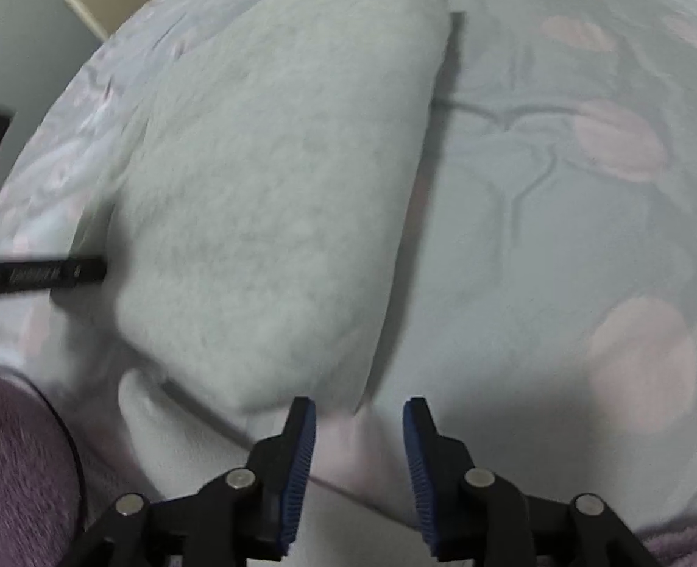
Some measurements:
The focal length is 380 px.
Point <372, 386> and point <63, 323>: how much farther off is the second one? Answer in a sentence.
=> Relative to the camera, point <63, 323> is deeper than point <372, 386> by 101 mm.
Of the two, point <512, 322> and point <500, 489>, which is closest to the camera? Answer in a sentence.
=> Of point <500, 489> and point <512, 322>, the one nearer the lens is point <500, 489>.
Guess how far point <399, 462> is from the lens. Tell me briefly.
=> Point <399, 462> lies at roughly 161 mm from the camera.
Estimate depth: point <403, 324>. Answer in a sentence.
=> The distance from the camera to point <403, 324> comes out to 185 mm.
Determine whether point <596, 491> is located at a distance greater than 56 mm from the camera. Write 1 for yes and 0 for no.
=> 1
